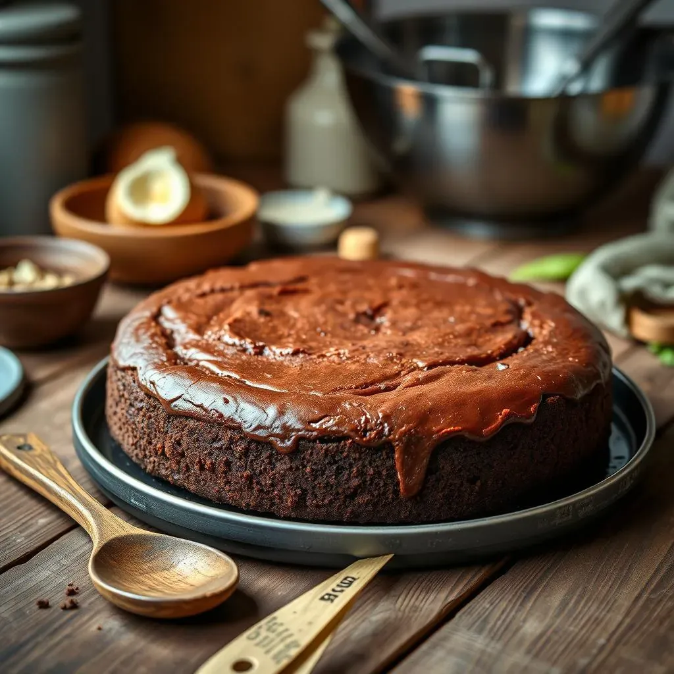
Using depth, how far is the wooden bowl near x=164, y=240 from the chocolate cake near x=361, y=390, in centimeters?
29.5 cm

Using depth, how far is the wooden spoon bowl near x=162, y=574 from the round metal cake pan near x=355, y=537, in centimeters?
8.8 cm

Using depth, how far is the point at x=387, y=385 from the point at x=522, y=304, in centimeters?
13.0 cm

Using depth, how far is the point at x=418, y=434 from the point at x=124, y=259, in centimeters?
35.1 cm

